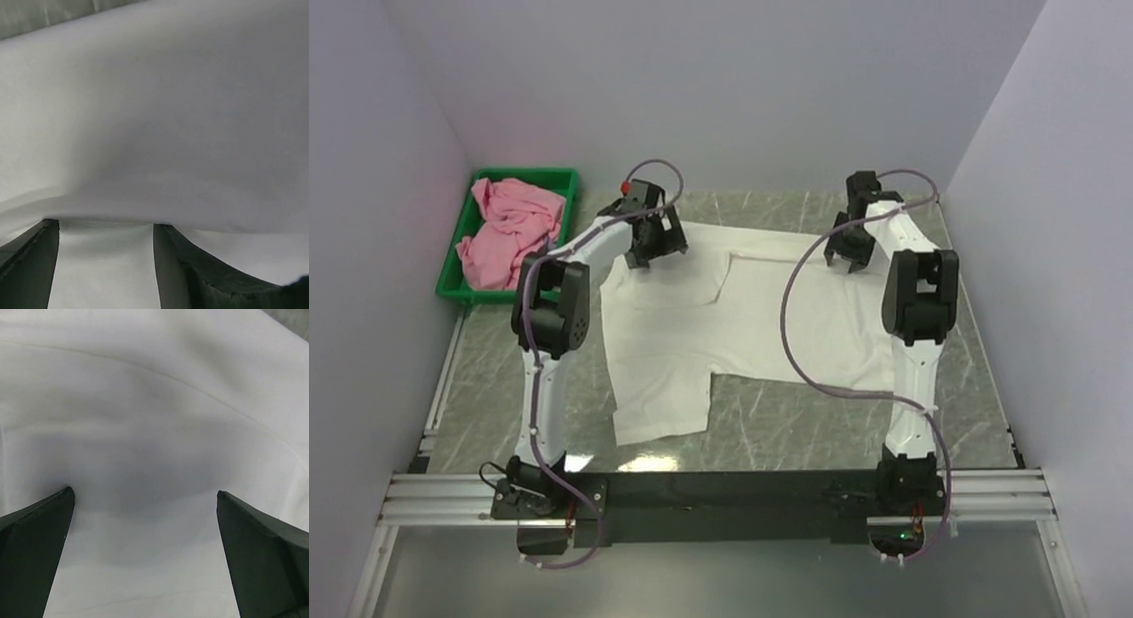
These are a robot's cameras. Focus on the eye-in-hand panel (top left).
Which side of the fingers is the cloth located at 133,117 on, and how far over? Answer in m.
Roughly 0.013 m to the right for the cloth located at 133,117.
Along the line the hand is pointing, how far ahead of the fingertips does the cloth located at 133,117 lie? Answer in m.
0.024 m or so.
